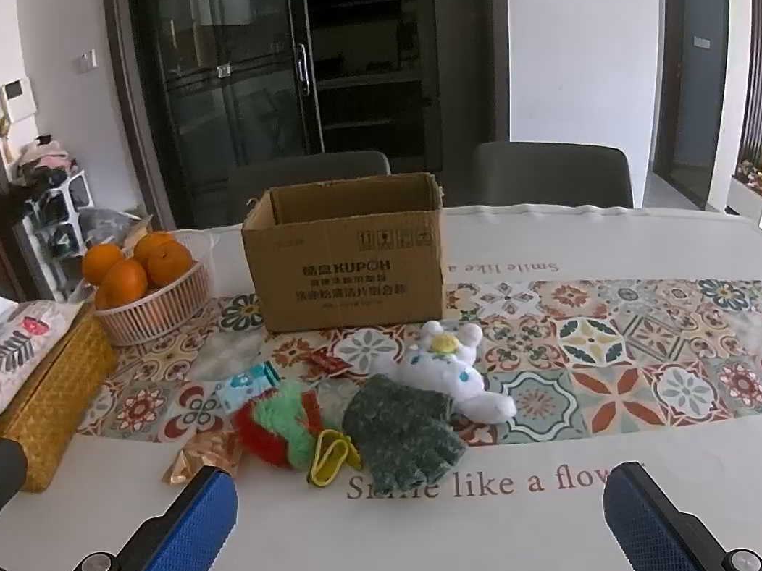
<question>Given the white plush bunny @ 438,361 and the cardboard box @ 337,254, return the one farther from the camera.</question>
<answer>I think the cardboard box.</answer>
